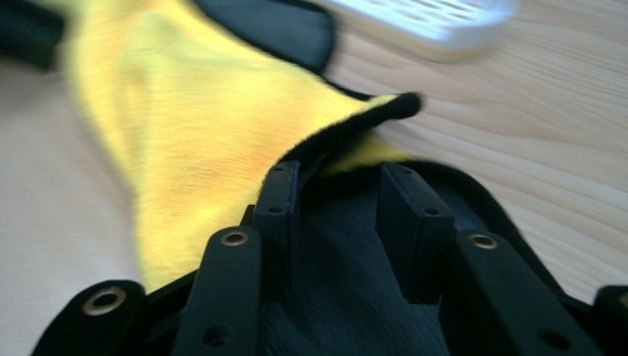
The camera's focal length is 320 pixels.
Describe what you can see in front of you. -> A piece of yellow fabric with a dark edge lies rumpled on a pale surface, with dark fabric beside it between my black gripper fingers. Behind it, out of focus, are a dark object with rounded corners and part of a white object with openings in it. The surface on the right has a light wood grain.
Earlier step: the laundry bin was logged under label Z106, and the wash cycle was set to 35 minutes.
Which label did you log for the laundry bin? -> The laundry bin was logged under label Z106.
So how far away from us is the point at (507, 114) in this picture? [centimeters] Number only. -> 17.3
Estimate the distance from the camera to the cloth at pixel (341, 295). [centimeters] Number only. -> 10.2
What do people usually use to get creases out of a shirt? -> A clothes iron.
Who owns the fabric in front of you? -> Can't tell from the photo.
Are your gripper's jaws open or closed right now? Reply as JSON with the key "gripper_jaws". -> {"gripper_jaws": "open"}
